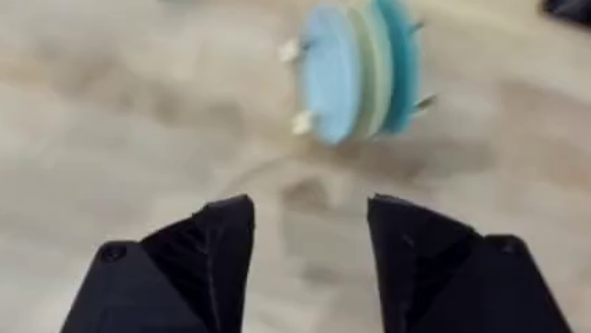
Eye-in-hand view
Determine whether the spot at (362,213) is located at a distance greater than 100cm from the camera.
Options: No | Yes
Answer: No
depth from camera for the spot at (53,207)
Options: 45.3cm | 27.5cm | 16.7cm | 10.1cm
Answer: 45.3cm
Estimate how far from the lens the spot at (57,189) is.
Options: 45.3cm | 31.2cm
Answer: 45.3cm
